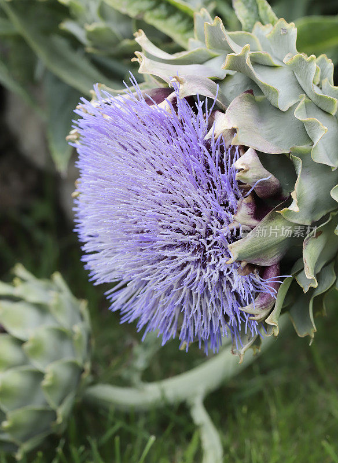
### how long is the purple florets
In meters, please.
I'd put the purple florets at 0.109 m.

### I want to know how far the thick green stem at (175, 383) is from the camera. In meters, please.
The thick green stem at (175, 383) sits about 0.427 m away.

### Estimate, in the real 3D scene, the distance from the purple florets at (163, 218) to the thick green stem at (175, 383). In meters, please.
Around 0.125 m, point to point.

